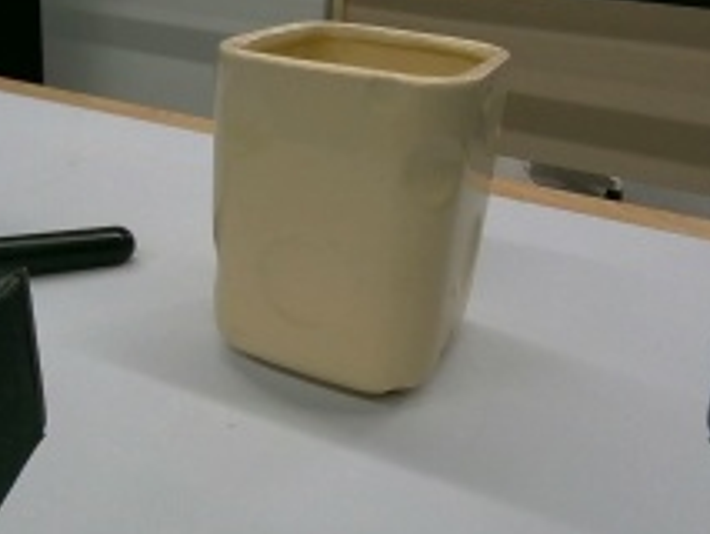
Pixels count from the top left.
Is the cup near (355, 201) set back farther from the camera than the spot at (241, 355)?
nope
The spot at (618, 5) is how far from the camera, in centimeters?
Close to 128.7 cm.
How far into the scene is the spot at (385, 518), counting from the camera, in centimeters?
I'd estimate 19.9 cm.
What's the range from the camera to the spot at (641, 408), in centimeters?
About 25.6 cm from the camera.
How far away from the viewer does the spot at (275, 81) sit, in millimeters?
Roughly 205 mm from the viewpoint.
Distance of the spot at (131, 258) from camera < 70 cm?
yep
